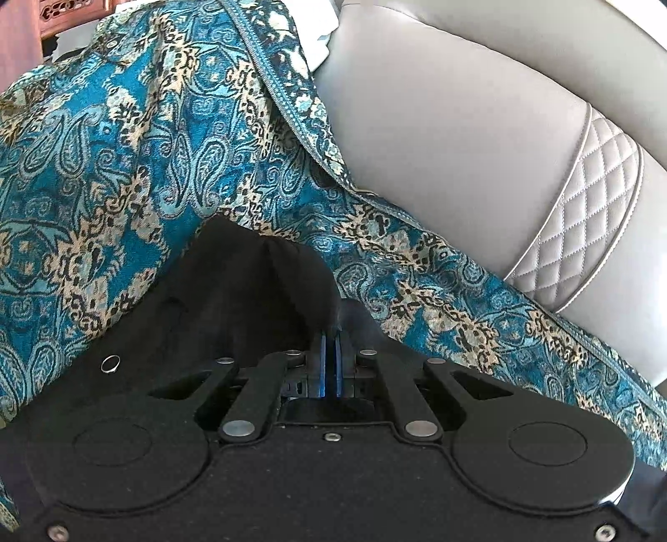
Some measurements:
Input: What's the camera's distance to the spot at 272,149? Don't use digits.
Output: three hundred twenty millimetres
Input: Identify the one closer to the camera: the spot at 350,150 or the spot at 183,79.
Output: the spot at 183,79
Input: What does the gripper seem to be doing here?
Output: Picking up dark cloth
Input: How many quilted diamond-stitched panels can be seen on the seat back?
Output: There is one quilted panel.
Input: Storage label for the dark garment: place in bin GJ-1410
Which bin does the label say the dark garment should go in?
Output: The dark garment should go in bin GJ-1410.
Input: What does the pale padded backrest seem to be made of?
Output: Leather or imitation leather
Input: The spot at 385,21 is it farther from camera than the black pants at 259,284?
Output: yes
